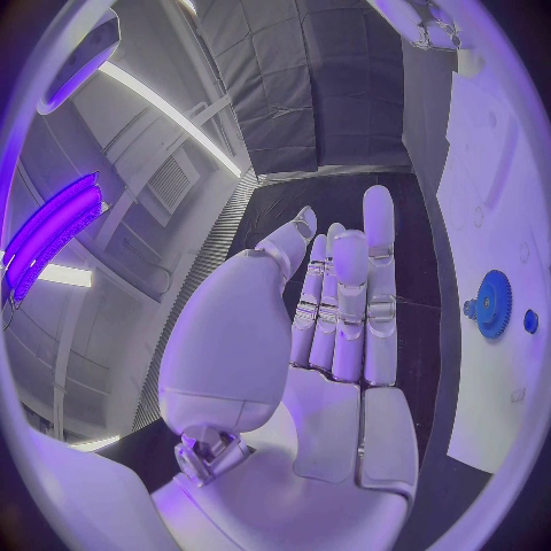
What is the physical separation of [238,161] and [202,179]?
27.68 inches

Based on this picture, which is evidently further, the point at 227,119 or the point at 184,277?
the point at 227,119

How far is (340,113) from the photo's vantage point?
89.2 centimetres

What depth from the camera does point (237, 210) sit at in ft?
4.51

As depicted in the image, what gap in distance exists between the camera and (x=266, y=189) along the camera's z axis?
1.35 m

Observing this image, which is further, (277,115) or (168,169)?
(168,169)

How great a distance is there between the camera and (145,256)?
1159mm

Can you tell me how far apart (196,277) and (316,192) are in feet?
3.62

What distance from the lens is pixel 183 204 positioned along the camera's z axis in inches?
56.36

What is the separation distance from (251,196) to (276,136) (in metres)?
0.50

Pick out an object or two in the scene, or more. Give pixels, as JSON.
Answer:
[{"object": "gear", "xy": [495, 303]}]

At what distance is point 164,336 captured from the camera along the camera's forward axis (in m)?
1.05

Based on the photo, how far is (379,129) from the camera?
2.857 ft

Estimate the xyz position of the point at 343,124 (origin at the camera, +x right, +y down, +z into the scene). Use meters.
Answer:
(0.524, -0.971, 0.947)

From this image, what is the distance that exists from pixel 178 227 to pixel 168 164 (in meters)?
0.56

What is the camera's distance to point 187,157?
1376 millimetres

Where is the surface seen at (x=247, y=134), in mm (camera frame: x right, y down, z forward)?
(-281, -1038, 1181)

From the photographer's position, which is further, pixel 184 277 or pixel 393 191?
pixel 184 277
